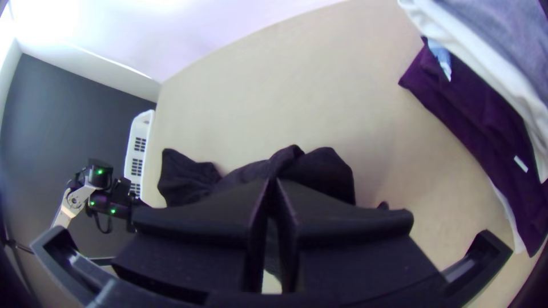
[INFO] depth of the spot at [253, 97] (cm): 37.5
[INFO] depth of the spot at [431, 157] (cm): 17.7
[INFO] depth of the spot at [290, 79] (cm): 33.2
